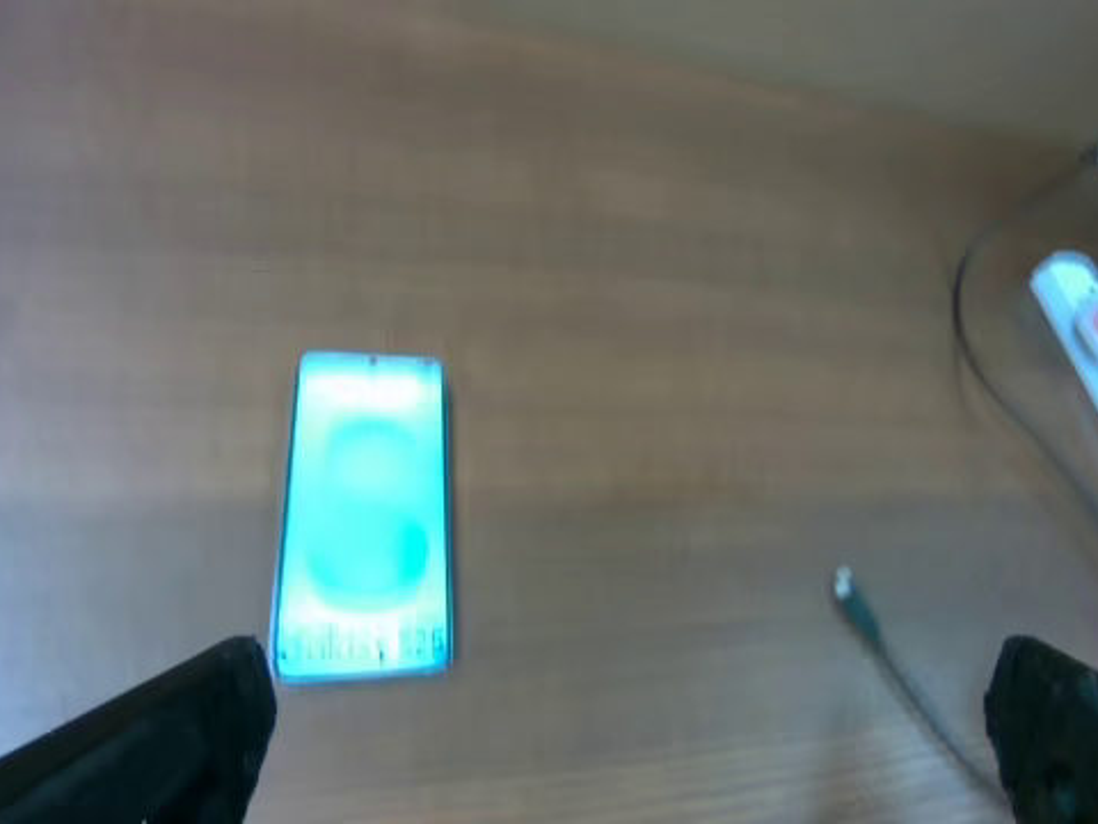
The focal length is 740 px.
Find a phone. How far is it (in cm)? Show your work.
Pixel: (364, 582)
Opposite edges: (282, 517), (447, 517)
Apparent size = 447 - 282 = 165 px
Physical size ≈ 6.9 cm
Distance = focal length * physical size / apparent size = 740 * 6.9 / 165 = 30.9 cm
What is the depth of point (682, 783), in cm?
32.4
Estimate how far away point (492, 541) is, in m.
0.351
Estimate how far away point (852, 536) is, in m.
0.423
